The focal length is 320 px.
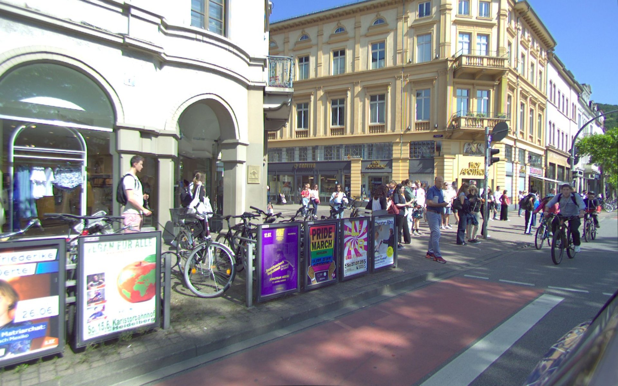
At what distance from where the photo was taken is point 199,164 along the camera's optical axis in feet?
51.9

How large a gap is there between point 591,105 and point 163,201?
62876mm

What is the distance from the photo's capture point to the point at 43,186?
720 centimetres

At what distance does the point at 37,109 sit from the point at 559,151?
43.5 meters

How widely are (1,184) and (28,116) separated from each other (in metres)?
1.55

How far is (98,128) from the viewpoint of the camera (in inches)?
278

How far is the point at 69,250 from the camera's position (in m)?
6.70

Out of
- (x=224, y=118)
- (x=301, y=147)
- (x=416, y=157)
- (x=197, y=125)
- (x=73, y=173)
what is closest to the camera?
(x=73, y=173)

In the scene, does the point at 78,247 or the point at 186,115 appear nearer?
the point at 78,247

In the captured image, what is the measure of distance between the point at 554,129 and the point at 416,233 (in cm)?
3302

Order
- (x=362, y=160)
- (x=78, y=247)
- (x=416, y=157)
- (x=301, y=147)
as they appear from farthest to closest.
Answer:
(x=301, y=147) → (x=362, y=160) → (x=416, y=157) → (x=78, y=247)

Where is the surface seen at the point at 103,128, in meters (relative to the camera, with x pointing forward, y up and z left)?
(8.10, 1.49, 5.11)

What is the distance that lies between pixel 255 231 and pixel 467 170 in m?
19.2

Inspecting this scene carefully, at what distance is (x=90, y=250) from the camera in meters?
6.78

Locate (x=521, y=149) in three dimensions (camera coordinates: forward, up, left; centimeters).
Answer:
(2815, 337, -1905)

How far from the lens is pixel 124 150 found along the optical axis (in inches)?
283

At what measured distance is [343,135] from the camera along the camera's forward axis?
87.1 ft

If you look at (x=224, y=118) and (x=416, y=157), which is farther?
(x=416, y=157)

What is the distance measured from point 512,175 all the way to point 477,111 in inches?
236

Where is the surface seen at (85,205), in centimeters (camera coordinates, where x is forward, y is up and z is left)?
(753, -36, 518)

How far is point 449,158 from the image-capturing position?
23167 millimetres

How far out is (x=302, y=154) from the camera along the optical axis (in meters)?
35.2

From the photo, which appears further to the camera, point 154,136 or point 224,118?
point 224,118
